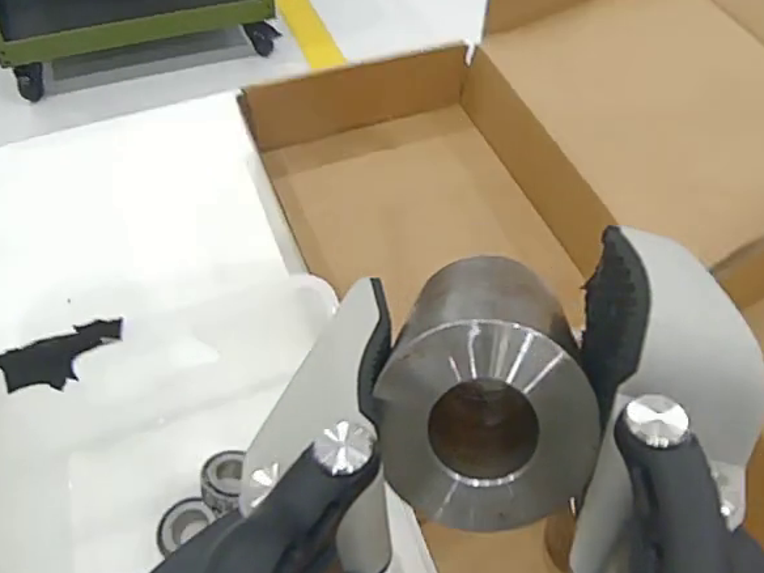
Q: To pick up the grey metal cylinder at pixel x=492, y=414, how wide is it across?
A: 3.5 centimeters
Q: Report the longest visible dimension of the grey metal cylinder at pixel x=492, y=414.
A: 5.2 centimeters
